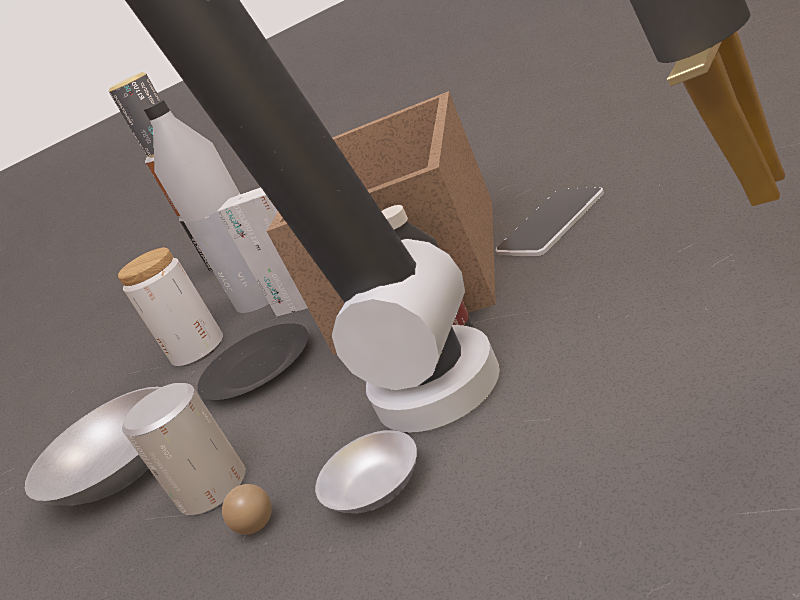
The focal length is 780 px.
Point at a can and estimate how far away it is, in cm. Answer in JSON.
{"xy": [184, 448], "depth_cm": 70.9}
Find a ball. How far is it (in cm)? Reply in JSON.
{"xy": [246, 509], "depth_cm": 66.3}
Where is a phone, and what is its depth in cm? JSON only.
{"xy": [549, 222], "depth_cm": 96.2}
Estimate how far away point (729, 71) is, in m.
0.547
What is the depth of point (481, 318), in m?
0.846
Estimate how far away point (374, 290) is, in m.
0.668
